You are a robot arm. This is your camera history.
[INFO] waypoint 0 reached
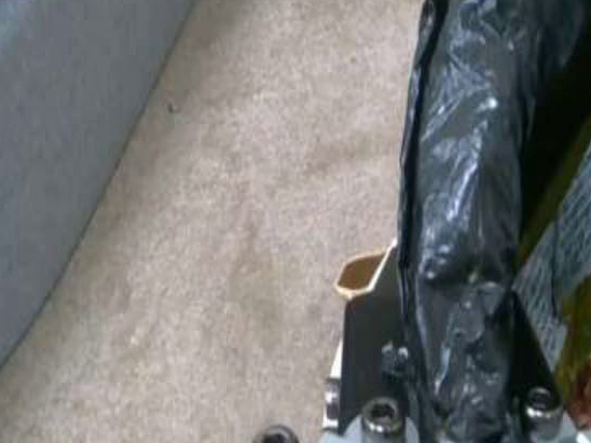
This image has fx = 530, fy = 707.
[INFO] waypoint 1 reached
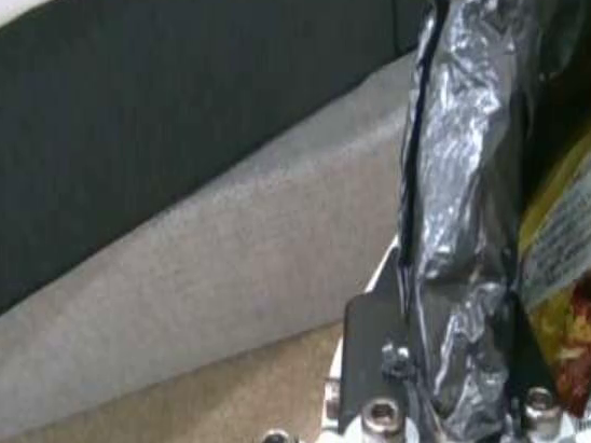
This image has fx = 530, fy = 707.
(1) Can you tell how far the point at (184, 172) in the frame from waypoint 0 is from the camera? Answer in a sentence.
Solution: The image puts the point at (184, 172) in the frame from waypoint 0 at a depth of 60.4 cm.
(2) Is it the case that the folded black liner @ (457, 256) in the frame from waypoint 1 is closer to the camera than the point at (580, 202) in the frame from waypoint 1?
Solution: Yep.
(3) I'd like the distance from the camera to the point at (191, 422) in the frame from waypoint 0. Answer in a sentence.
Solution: The point at (191, 422) in the frame from waypoint 0 lies at roughly 45.8 cm from the camera.
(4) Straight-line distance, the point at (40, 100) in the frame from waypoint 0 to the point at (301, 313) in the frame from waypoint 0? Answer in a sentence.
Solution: A string stretched from the point at (40, 100) in the frame from waypoint 0 to the point at (301, 313) in the frame from waypoint 0 would measure 27.0 cm.
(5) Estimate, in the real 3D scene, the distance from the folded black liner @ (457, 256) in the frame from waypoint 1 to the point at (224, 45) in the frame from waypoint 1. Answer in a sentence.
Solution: Between the folded black liner @ (457, 256) in the frame from waypoint 1 and the point at (224, 45) in the frame from waypoint 1, the distance is 23.3 cm.
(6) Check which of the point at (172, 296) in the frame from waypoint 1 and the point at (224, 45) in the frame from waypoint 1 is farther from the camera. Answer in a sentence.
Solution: Depth comparison of the point at (172, 296) in the frame from waypoint 1 and the point at (224, 45) in the frame from waypoint 1: the farther is the point at (172, 296) in the frame from waypoint 1.
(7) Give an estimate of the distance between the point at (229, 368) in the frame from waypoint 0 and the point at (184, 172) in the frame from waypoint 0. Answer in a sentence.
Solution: As the crow flies, the point at (229, 368) in the frame from waypoint 0 to the point at (184, 172) in the frame from waypoint 0 is 19.9 cm.
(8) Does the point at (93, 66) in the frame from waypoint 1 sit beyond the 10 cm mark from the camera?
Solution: Yep.
